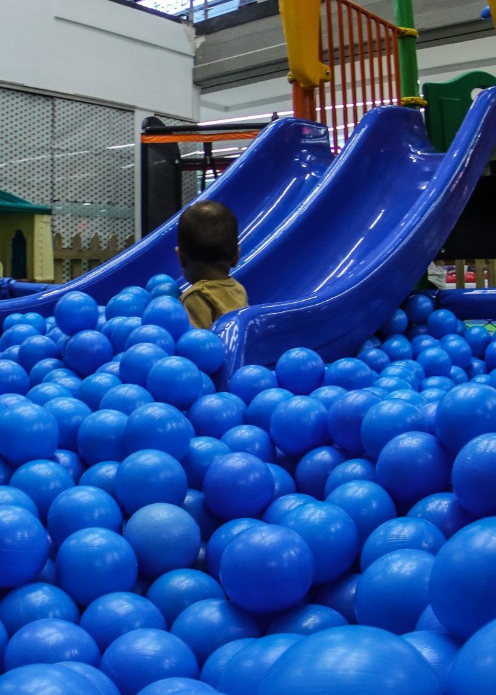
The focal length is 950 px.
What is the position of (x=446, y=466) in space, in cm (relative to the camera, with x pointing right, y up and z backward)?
(26, -15, -130)

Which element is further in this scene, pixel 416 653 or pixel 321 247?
pixel 321 247

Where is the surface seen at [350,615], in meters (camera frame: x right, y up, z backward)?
(0.11, -0.28, -1.12)

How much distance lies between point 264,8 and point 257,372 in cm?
716

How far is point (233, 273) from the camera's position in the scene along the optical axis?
105 inches

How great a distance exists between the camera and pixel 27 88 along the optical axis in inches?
282

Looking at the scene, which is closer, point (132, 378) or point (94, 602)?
point (94, 602)

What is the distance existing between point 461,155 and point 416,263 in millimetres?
595

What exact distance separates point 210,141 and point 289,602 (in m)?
5.75

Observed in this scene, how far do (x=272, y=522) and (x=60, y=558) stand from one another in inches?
10.7

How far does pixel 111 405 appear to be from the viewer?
1.57m

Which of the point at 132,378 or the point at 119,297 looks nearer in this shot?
the point at 132,378

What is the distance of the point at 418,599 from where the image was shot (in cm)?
95

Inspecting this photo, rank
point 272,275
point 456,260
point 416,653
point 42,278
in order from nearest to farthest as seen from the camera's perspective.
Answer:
point 416,653 → point 272,275 → point 456,260 → point 42,278

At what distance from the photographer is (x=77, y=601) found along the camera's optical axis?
1175mm

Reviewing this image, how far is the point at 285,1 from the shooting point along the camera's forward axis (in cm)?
345

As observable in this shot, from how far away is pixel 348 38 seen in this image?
4.60 m

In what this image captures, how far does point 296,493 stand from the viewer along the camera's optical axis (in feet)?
4.53

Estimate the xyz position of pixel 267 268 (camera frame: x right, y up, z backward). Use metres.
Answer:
(0.06, 0.24, -2.80)

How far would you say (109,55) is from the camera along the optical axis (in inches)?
310

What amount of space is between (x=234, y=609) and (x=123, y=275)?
1766mm

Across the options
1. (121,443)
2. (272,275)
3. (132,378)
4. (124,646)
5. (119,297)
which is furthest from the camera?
(272,275)

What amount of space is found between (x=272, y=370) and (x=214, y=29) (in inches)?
286
